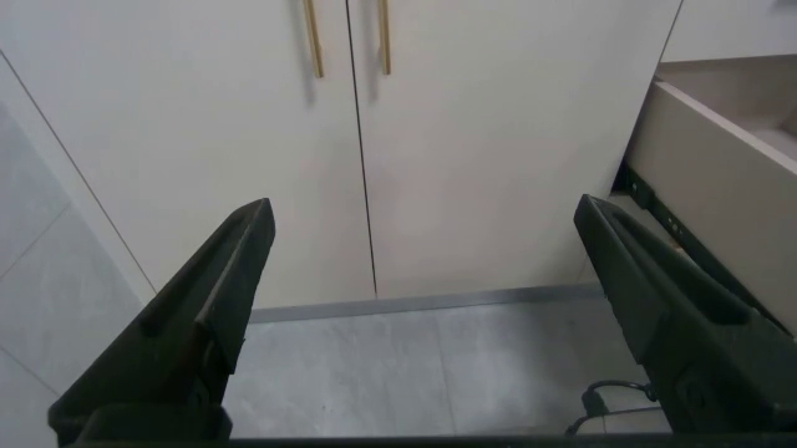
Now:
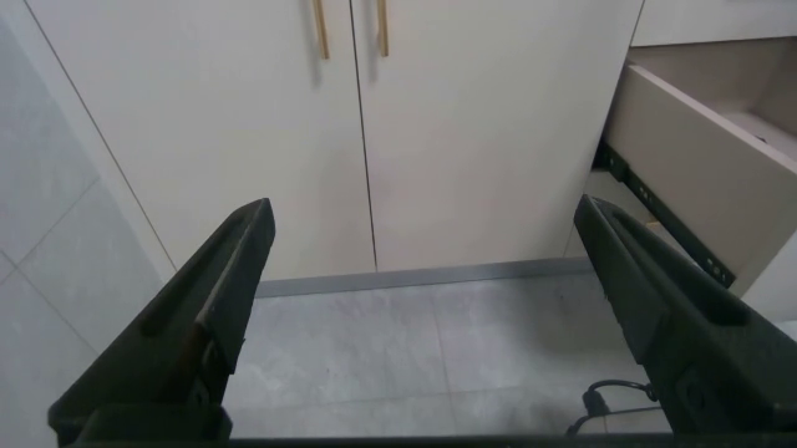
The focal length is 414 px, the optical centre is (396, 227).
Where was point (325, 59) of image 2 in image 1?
[320, 77]
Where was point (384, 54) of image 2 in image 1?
[386, 72]
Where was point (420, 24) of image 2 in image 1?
[426, 38]
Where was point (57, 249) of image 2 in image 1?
[18, 290]
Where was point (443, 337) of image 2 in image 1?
[448, 368]
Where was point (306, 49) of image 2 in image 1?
[299, 65]
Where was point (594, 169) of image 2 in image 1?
[615, 192]
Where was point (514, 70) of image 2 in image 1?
[531, 88]
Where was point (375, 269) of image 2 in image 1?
[375, 296]
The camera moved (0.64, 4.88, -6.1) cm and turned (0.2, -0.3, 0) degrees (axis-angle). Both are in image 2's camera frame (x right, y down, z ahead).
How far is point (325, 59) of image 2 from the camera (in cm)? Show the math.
Match in image 1: (320, 77)
Lens distortion: small
Corrected for the turn = (320, 77) rotated by (-0.2, 0.3, 0) degrees = (322, 79)
Shift in y = 79 - 59 = 20 px
Pixels from centre = 79 - 227 = -148 px
Depth = (focal length · move down - pixels from centre · move ahead) / shift = (414 · 4.88 - (-148) · (-6.1)) / 20 = (2020.32 - 902.8) / 20 = 1117.52 / 20 = 55.9 cm
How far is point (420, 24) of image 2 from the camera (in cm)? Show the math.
Match in image 1: (426, 38)
Lens distortion: small
Corrected for the turn = (426, 38) rotated by (-0.2, 0.3, 0) degrees = (428, 40)
Shift in y = 40 - 24 = 16 px
Pixels from centre = 40 - 227 = -187 px
Depth = (focal length · move down - pixels from centre · move ahead) / shift = (414 · 4.88 - (-187) · (-6.1)) / 16 = (2020.32 - 1140.7) / 16 = 879.62 / 16 = 55.0 cm
